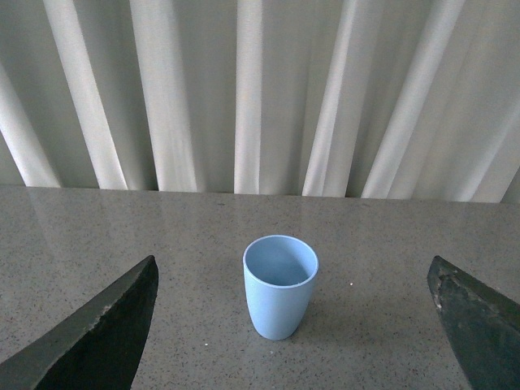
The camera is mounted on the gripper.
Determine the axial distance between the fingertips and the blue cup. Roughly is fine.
Around 22 centimeters.
